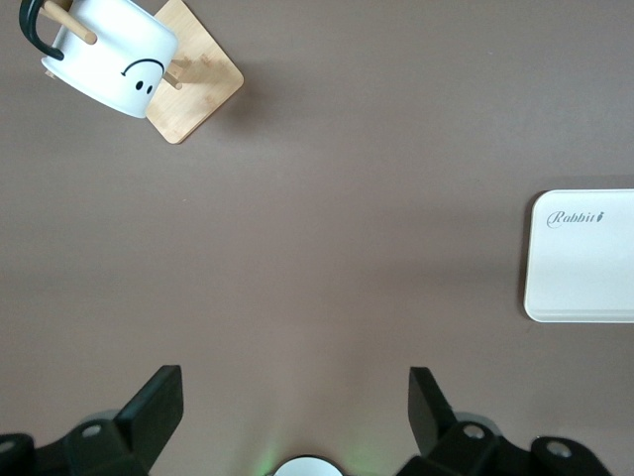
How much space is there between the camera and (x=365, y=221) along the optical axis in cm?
63.6

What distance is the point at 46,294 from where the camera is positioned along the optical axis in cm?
69.2

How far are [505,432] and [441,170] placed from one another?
1.604 feet

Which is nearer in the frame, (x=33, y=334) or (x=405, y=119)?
(x=405, y=119)

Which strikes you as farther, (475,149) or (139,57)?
(475,149)

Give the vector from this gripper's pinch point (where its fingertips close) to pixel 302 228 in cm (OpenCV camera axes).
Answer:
(-1.9, -8.5, 47.9)

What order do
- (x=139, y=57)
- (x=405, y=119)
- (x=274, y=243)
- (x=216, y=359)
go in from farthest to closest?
(x=216, y=359), (x=274, y=243), (x=405, y=119), (x=139, y=57)

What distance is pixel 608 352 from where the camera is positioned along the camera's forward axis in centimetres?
65.3

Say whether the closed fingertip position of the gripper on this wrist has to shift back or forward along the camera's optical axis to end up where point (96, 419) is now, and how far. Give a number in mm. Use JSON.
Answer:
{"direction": "back", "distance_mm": 55}

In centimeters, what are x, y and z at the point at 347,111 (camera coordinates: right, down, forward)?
(4.3, -20.6, 60.5)

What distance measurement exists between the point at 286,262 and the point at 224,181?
16.9cm

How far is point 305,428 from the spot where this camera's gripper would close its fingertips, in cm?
61.9

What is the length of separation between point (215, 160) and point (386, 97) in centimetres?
29.3

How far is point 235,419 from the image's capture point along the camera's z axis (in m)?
0.72

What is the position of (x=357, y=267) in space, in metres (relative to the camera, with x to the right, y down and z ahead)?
(0.062, 0.042, 0.651)

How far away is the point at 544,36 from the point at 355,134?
0.31 metres

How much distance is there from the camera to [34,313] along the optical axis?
700mm

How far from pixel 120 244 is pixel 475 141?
2.028 ft

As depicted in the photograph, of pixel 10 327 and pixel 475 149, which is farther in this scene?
pixel 10 327

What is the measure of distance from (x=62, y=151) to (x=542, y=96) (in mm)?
781

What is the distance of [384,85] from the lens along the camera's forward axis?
0.59m

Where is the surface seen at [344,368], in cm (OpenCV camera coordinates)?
(4.3, 22.6, 68.6)

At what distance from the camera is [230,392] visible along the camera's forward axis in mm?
708

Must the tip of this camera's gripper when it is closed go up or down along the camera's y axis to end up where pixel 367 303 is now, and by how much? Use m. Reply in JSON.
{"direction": "down", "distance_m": 0.044}

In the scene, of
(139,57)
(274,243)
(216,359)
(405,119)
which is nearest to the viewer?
(139,57)

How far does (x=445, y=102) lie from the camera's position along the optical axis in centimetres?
59.4

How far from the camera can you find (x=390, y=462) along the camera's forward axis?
71.7 cm
